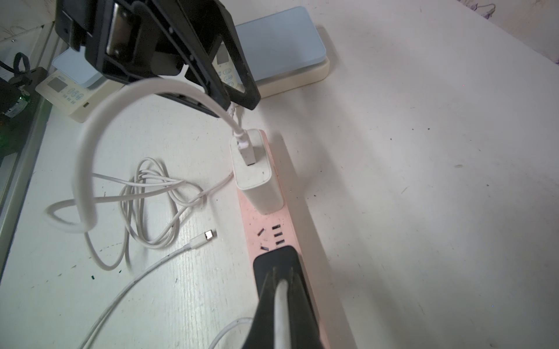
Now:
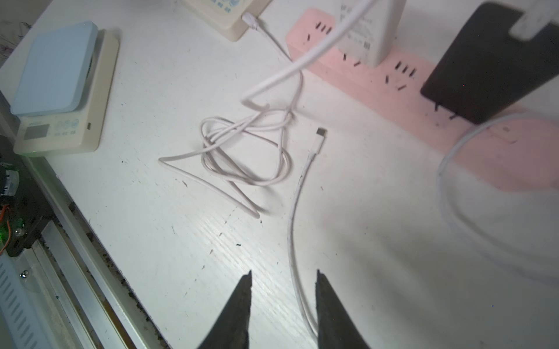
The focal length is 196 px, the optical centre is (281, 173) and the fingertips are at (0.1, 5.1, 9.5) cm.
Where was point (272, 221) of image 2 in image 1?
[127, 277]
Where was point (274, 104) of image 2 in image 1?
[202, 181]
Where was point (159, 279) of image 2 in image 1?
[30, 258]
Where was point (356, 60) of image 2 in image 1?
[250, 199]
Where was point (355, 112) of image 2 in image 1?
[239, 236]
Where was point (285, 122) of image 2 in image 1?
[193, 203]
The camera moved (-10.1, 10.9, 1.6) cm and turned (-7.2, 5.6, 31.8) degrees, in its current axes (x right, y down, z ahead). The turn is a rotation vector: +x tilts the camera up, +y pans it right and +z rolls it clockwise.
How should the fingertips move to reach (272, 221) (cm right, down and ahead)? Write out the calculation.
Same point in image 1: (127, 277)
Lens distortion: small
Corrected for the turn = (127, 277) rotated by (7.2, -5.6, -31.8) degrees = (182, 321)
Parallax in y = 321 - 221 = 100 px
Pixels from centre = 321 - 173 = 148 px
Depth = (focal length * move down - pixels from centre * move ahead) / parallax = (196 * 10.9 - 148 * 1.6) / 100 = (2136.4 - 236.8) / 100 = 1899.6 / 100 = 19.0 cm
Right of the camera ≈ -0.9 cm
Down from the camera ≈ 4.3 cm
Offset = (right, down, depth) - fingertips = (-0.9, 4.3, 19.0) - (0.1, 5.1, 9.5) = (-1.0, -0.8, 9.5) cm
Is that point where the fingertips would close? no
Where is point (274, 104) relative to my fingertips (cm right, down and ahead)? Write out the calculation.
Same point in image 1: (202, 181)
Lens distortion: small
Corrected for the turn = (202, 181) rotated by (7.2, -5.6, -31.8) degrees = (191, 204)
Parallax in y = 204 - 104 = 100 px
Pixels from centre = 204 - 173 = 31 px
Depth = (focal length * move down - pixels from centre * move ahead) / parallax = (196 * 10.9 - 31 * 1.6) / 100 = (2136.4 - 49.6) / 100 = 2086.8 / 100 = 20.9 cm
Right of the camera ≈ -0.7 cm
Down from the camera ≈ -6.9 cm
Offset = (right, down, depth) - fingertips = (-0.7, -6.9, 20.9) - (0.1, 5.1, 9.5) = (-0.8, -12.0, 11.4) cm
Is that point where the fingertips would close? no
